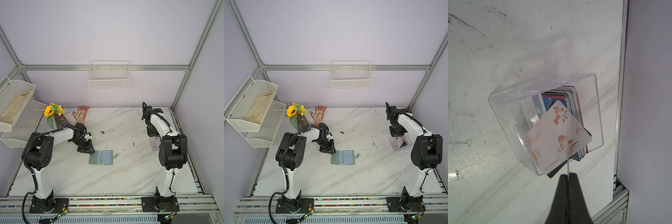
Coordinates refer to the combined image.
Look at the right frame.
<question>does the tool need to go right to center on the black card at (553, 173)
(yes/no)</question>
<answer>no</answer>
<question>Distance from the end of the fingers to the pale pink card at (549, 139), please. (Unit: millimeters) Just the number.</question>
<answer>60</answer>
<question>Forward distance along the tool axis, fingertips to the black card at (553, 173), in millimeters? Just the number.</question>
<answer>48</answer>
